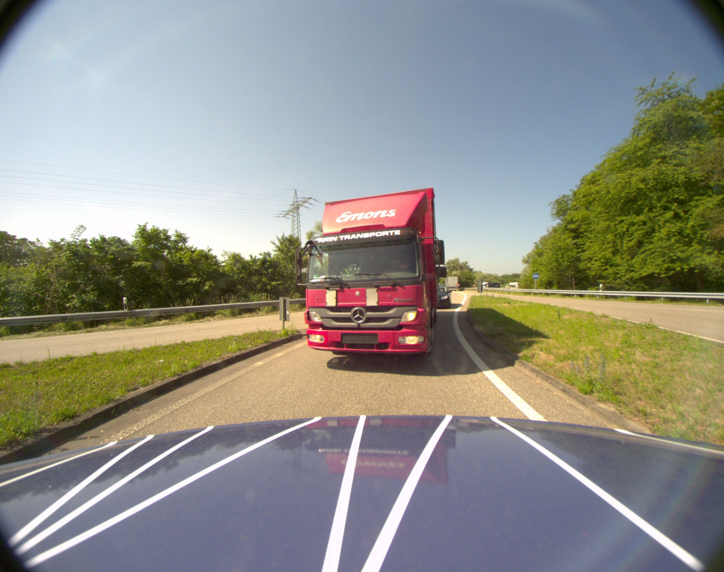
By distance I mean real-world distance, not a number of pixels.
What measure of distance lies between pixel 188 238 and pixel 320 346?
58.2ft

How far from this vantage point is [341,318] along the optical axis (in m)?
4.34

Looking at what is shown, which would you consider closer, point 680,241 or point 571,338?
point 571,338

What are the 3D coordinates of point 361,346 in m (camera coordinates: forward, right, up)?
(4.16, -0.02, -0.95)

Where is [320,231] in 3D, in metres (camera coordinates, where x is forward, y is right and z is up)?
(5.01, -0.84, 1.13)

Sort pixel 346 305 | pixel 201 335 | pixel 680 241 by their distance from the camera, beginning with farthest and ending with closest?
1. pixel 680 241
2. pixel 201 335
3. pixel 346 305

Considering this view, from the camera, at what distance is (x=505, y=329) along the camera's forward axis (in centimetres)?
799

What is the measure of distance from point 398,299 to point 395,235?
3.91ft

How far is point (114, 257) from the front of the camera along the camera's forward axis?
15.7 m

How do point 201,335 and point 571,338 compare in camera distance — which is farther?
point 201,335

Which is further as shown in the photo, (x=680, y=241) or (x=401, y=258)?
(x=680, y=241)

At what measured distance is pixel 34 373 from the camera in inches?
202

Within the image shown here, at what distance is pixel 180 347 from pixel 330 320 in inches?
196

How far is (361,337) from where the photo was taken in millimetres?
4279

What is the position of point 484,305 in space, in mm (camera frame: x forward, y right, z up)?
(15779, 7489, -1016)

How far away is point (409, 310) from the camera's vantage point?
397cm

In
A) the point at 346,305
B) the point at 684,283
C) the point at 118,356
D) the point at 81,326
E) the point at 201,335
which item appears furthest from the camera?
the point at 684,283

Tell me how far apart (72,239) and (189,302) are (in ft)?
22.5

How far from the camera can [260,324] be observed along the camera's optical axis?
1188 centimetres

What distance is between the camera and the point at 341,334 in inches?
170

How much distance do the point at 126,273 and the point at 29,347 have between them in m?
9.05

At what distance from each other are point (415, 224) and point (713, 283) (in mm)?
30150

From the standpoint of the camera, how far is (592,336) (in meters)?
6.42
